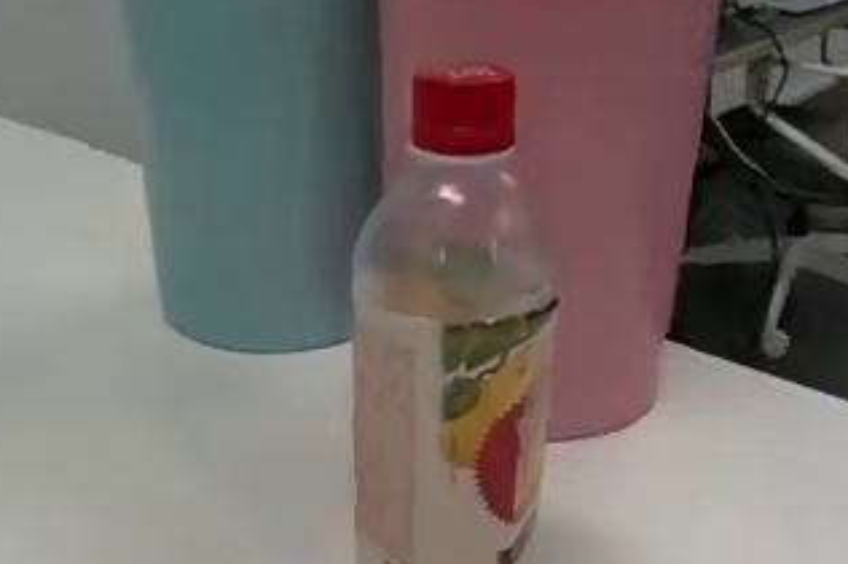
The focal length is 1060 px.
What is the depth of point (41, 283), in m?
0.681
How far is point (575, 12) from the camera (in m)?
0.414
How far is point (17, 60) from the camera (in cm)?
171.1
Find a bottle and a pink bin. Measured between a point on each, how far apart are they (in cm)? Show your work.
Bottle: pixel (449, 374), depth ≈ 32.5 cm
Pink bin: pixel (564, 159), depth ≈ 44.5 cm
Offset in the image plane ≈ 10.4 cm
Depth offset = 44.5 - 32.5 = 12.0 cm
Straight-line distance = sqrt(offset in the image plane^2 + depth offset^2) = sqrt(10.4^2 + 12.0^2) = 15.9 cm
